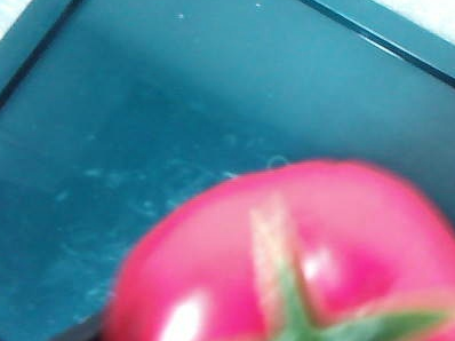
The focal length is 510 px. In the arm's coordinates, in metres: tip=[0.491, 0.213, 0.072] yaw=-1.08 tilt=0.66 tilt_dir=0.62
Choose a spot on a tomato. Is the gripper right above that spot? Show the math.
Tomato: at (311, 323)
Where the gripper would land: (305, 318)
Gap right in the picture ≈ 0.004 m
Gap up in the picture ≈ -0.002 m
Picture right, in the arm's axes = (cos(yaw), sin(yaw)) = (cos(-1.08), sin(-1.08)) = (0.471, -0.882)
Picture up, in the arm's axes = (-sin(yaw), cos(yaw)) = (0.882, 0.471)
Move = gap right * picture right + gap up * picture up = 0.004 * (0.471, -0.882) + (-0.002) * (0.882, 0.471) = (0.000, -0.004) m
Goal = tip + move = (0.491, 0.213) + (0.000, -0.004) = (0.491, 0.209) m
Distance to move = sqrt(0.000^2 + (-0.004)^2) = 0.004 m
Lined up (within 0.02 m)? 0.004 < 0.02, so yes
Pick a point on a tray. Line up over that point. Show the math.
Tray: at (156, 94)
Where the gripper would land: (305, 318)
Gap right in the picture ≈ -0.049 m
Gap up in the picture ≈ 0.068 m
Picture right, in the arm's axes = (cos(yaw), sin(yaw)) = (cos(-1.08), sin(-1.08)) = (0.471, -0.882)
Picture up, in the arm's axes = (-sin(yaw), cos(yaw)) = (0.882, 0.471)
Move = gap right * picture right + gap up * picture up = -0.049 * (0.471, -0.882) + 0.068 * (0.882, 0.471) = (0.037, 0.075) m
Goal = tip + move = (0.491, 0.213) + (0.037, 0.075) = (0.528, 0.288) m
Distance to move = sqrt(0.037^2 + 0.075^2) = 0.084 m
Lined up before moving (within 0.02 m)? 0.084 >= 0.02, so no
